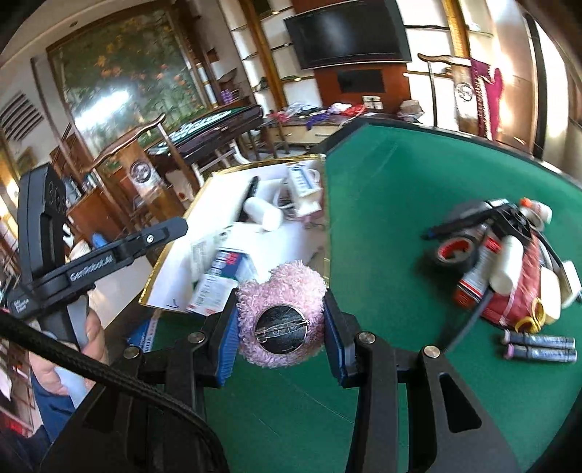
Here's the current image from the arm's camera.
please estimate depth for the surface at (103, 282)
around 177.3 centimeters
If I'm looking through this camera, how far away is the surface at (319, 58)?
around 173.9 centimeters
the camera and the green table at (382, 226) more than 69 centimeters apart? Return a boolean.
false
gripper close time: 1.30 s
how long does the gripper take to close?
The gripper takes 1.30 s to close.
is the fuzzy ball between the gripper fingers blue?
No, it's pink
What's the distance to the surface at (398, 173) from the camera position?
around 37.1 centimeters
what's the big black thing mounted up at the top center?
TV
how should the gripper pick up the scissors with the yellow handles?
By the handles, blades pointing away
